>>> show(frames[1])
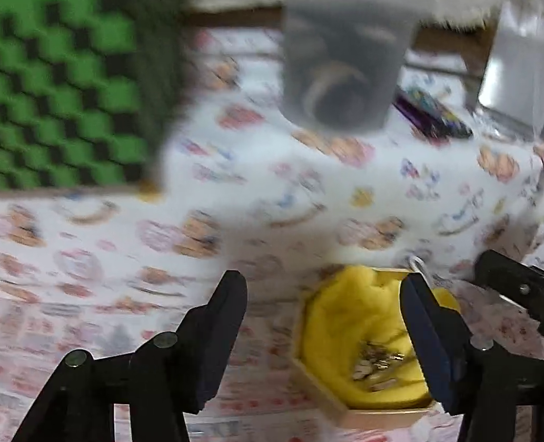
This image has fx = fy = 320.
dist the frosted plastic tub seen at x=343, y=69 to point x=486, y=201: 15.3 centimetres
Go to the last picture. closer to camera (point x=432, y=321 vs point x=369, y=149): point x=432, y=321
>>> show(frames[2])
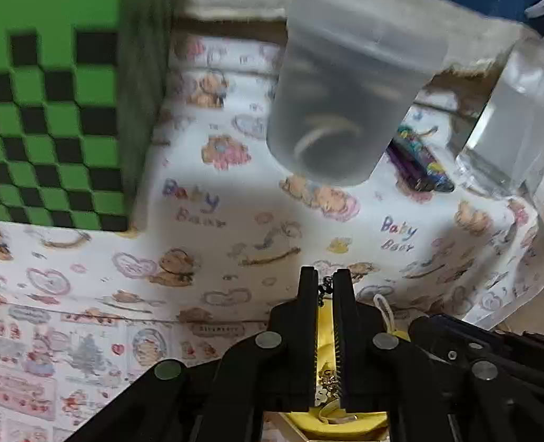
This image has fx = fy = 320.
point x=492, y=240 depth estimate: 24.0 centimetres
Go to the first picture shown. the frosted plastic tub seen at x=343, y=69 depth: 16.4 centimetres
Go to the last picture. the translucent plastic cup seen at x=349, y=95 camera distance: 15.2 centimetres
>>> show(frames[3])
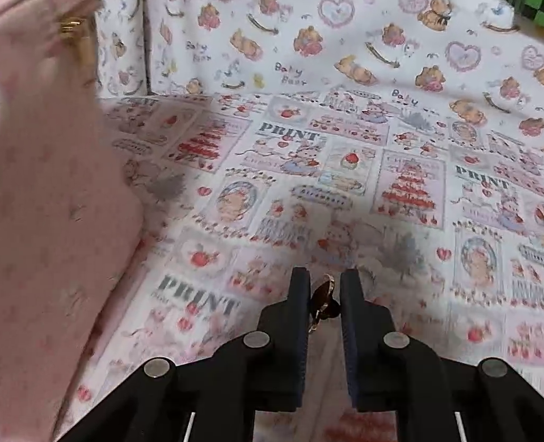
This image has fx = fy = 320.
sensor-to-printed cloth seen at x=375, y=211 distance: 21.3 centimetres
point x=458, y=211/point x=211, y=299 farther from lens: point x=458, y=211
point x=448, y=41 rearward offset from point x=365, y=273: 4.8 centimetres
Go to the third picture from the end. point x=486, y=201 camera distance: 21.0 centimetres
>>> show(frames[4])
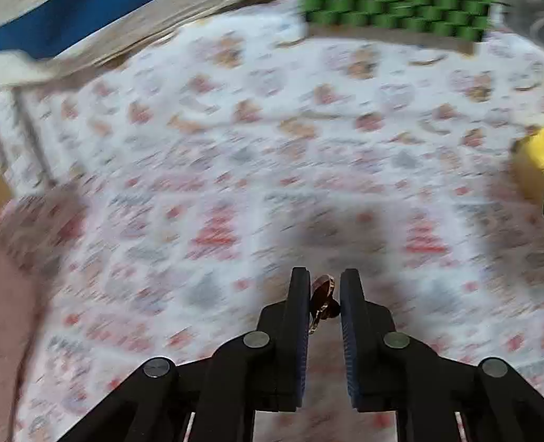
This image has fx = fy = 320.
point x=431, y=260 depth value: 23.1 centimetres
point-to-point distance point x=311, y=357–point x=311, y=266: 7.1 centimetres
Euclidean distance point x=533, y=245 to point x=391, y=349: 25.3 centimetres
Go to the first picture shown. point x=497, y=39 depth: 18.9 centimetres
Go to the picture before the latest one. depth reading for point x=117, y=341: 16.3 centimetres
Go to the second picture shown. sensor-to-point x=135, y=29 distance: 9.0 centimetres
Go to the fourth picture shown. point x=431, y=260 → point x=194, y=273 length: 18.6 centimetres
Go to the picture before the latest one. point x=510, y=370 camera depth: 5.6 centimetres
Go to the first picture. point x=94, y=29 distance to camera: 9.4 centimetres
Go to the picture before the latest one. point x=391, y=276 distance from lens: 18.2 centimetres
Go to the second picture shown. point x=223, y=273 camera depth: 20.6 centimetres
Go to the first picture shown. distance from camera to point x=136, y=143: 13.3 centimetres
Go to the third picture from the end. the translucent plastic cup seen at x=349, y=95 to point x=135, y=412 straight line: 15.7 centimetres
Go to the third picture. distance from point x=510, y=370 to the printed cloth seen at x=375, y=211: 16.4 centimetres
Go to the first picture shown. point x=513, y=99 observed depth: 21.6 centimetres
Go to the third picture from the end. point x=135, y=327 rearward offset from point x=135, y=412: 18.2 centimetres
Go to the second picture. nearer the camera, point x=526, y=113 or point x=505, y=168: point x=526, y=113
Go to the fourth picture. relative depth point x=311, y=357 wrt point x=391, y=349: 11.9 centimetres
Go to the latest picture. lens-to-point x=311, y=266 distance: 23.8 centimetres
